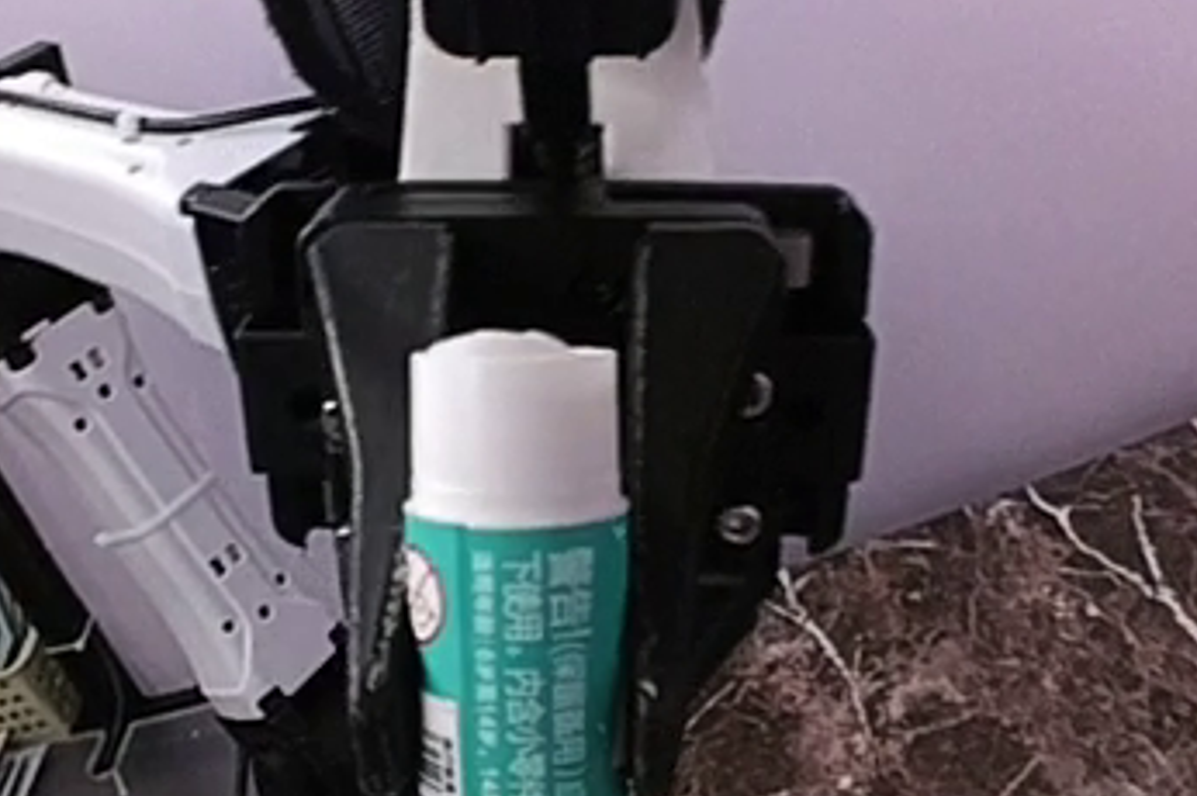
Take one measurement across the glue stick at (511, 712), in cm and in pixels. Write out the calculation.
Physical size ≈ 1.9 cm
Edge pixels: (425, 713), (615, 711)
Size in the image = √((615 - 425)² + (713 - 711)²) = 190 px
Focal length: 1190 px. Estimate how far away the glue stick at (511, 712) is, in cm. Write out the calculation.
Distance from the camera = focal length × physical size / size in the image = 1190 × 1.9 / 190 = 11.9 cm
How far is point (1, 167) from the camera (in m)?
0.388
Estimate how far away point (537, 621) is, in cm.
11.2
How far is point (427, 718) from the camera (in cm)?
11.7
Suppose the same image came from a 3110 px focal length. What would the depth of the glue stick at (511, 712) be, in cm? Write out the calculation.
Distance from the camera = focal length × physical size / size in the image = 3110 × 1.9 / 190 = 31.1 cm
